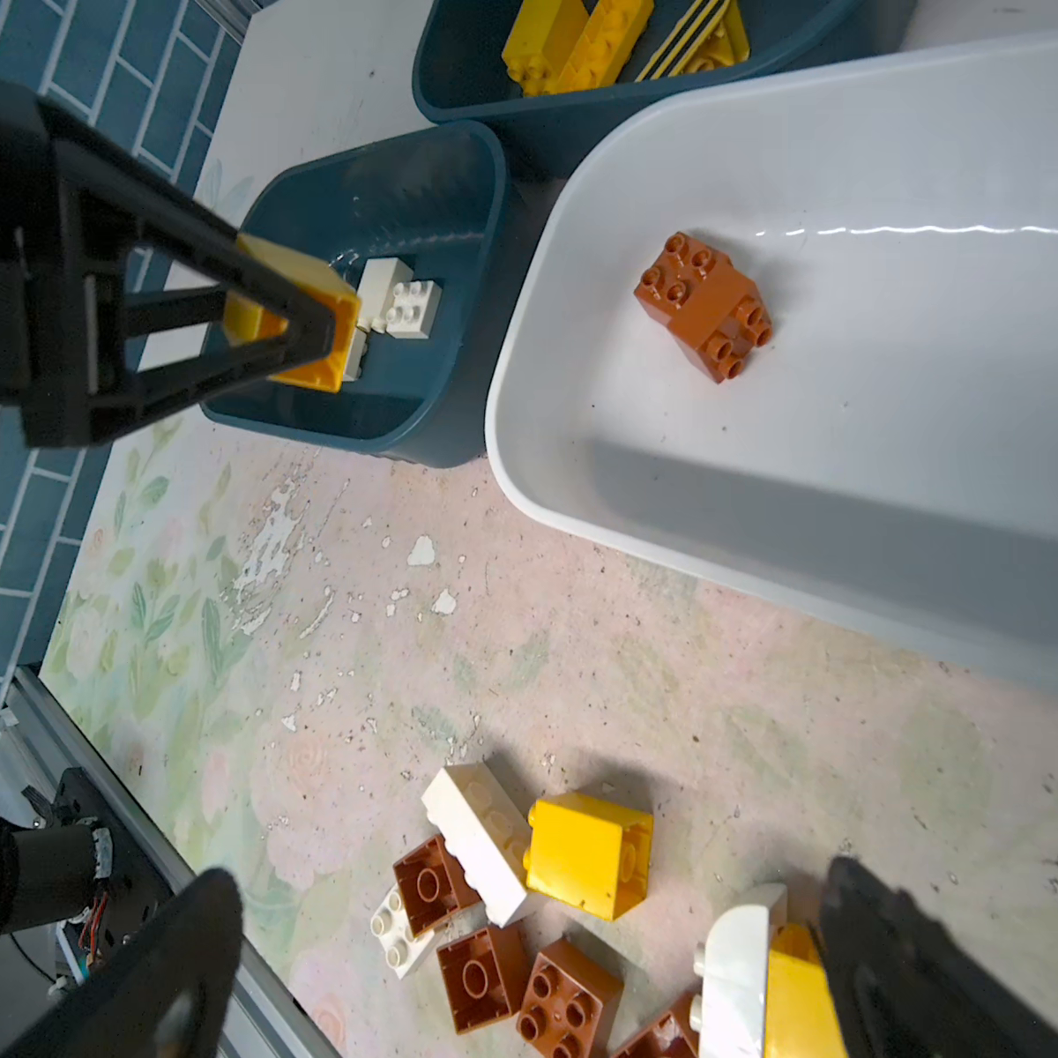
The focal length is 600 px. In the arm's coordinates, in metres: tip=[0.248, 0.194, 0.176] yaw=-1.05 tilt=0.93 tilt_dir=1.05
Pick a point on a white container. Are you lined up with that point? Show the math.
White container: pixel (1019, 460)
Spot straight below the gripper: (760, 808)
Offset right in the picture ≈ 0.098 m
Offset up in the picture ≈ 0.106 m
Picture right, in the arm's axes = (cos(yaw), sin(yaw)) = (cos(-1.05), sin(-1.05)) = (0.498, -0.867)
Picture up, in the arm's axes = (-sin(yaw), cos(yaw)) = (0.867, 0.498)
Move = offset right × picture right + offset up × picture up = 0.098 × (0.498, -0.867) + 0.106 × (0.867, 0.498) = (0.141, -0.032) m
Target = tip + move = (0.248, 0.194) + (0.141, -0.032) = (0.389, 0.162) m
Distance to move = √(0.141² + (-0.032)²) = 0.145 m
Lined up (within 0.02 m)? 0.145 ≥ 0.02, so no
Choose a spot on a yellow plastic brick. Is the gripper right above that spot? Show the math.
Yellow plastic brick: pixel (590, 843)
Spot straight below the gripper: (760, 808)
Offset right in the picture ≈ -0.056 m
Offset up in the picture ≈ -0.012 m
Picture right, in the arm's axes = (cos(yaw), sin(yaw)) = (cos(-1.05), sin(-1.05)) = (0.498, -0.867)
Picture up, in the arm's axes = (-sin(yaw), cos(yaw)) = (0.867, 0.498)
Move = offset right × picture right + offset up × picture up = -0.056 × (0.498, -0.867) + (-0.012) × (0.867, 0.498) = (-0.038, 0.043) m
Target = tip + move = (0.248, 0.194) + (-0.038, 0.043) = (0.210, 0.237) m
Distance to move = √((-0.038)² + 0.043²) = 0.057 m
Lined up (within 0.02 m)? 0.057 ≥ 0.02, so no
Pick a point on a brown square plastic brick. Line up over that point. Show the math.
Brown square plastic brick: pixel (484, 964)
Spot straight below the gripper: (760, 808)
Offset right in the picture ≈ -0.117 m
Offset up in the picture ≈ -0.062 m
Picture right, in the arm's axes = (cos(yaw), sin(yaw)) = (cos(-1.05), sin(-1.05)) = (0.498, -0.867)
Picture up, in the arm's axes = (-sin(yaw), cos(yaw)) = (0.867, 0.498)
Move = offset right × picture right + offset up × picture up = -0.117 × (0.498, -0.867) + (-0.062) × (0.867, 0.498) = (-0.112, 0.071) m
Target = tip + move = (0.248, 0.194) + (-0.112, 0.071) = (0.136, 0.265) m
Distance to move = √((-0.112)² + 0.071²) = 0.133 m
Lined up to begin with (within 0.02 m)? 0.133 ≥ 0.02, so no
